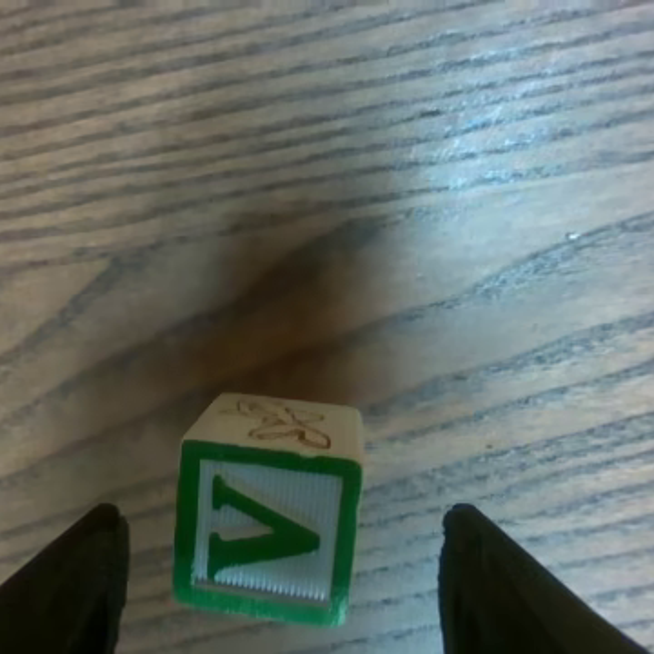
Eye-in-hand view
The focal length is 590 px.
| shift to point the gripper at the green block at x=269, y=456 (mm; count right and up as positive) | 0, 13 |
